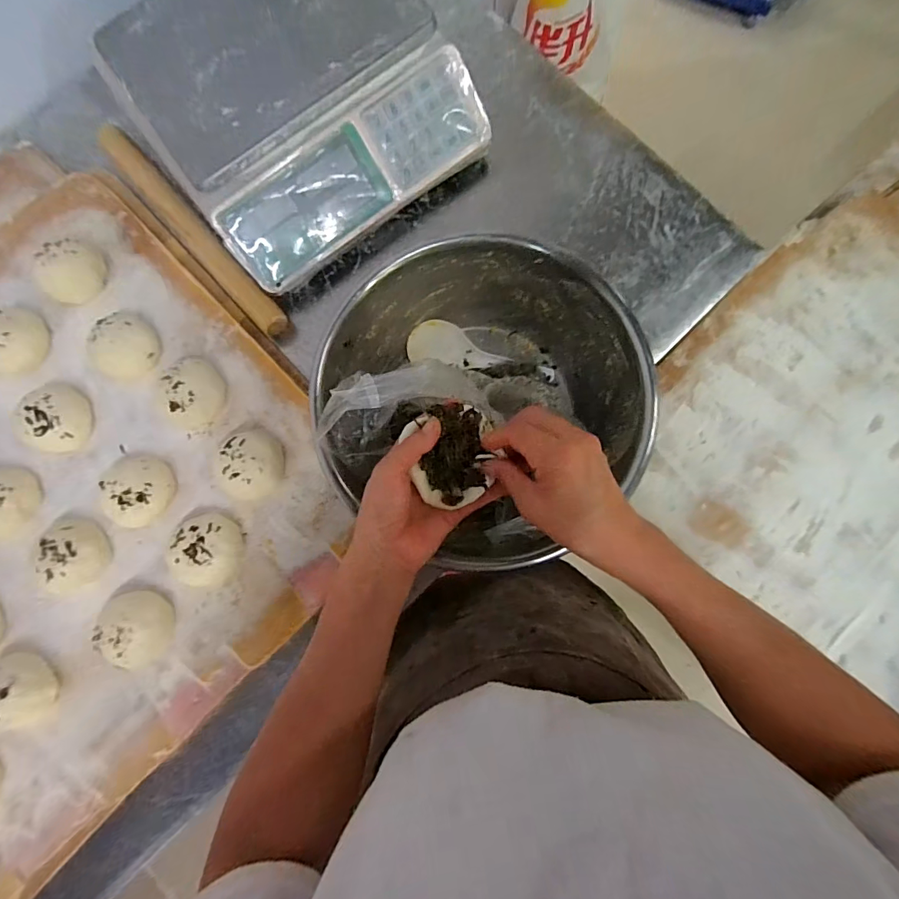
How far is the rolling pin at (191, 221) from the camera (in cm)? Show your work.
Opposite edges: (100, 128), (283, 335)
Physical span ~ 33.1 cm
Span in pixels = sqrt((283 - 100)**2 + (335 - 128)**2) = 276 px
Focal length ~ 450 px
Distance from the camera = focal length * physical span / span in pixels = 450 * 33.1 / 276 = 54.0 cm
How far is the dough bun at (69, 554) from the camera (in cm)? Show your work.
Opposite edges: (34, 555), (113, 555)
Physical span ~ 8.1 cm
Span in pixels = 113 - 34 = 79 px
Distance from the camera = focal length * physical span / span in pixels = 450 * 8.1 / 79 = 46.1 cm
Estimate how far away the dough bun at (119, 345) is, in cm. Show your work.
Opposite edges: (87, 345), (161, 346)
Physical span ~ 8.2 cm
Span in pixels = sqrt((161 - 87)**2 + (346 - 345)**2) = 74 px
Distance from the camera = focal length * physical span / span in pixels = 450 * 8.2 / 74 = 49.9 cm
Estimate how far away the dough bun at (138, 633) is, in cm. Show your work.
Opposite edges: (133, 587), (133, 670)
Physical span ~ 8.7 cm
Span in pixels = 670 - 587 = 83 px
Distance from the camera = focal length * physical span / span in pixels = 450 * 8.7 / 83 = 47.2 cm
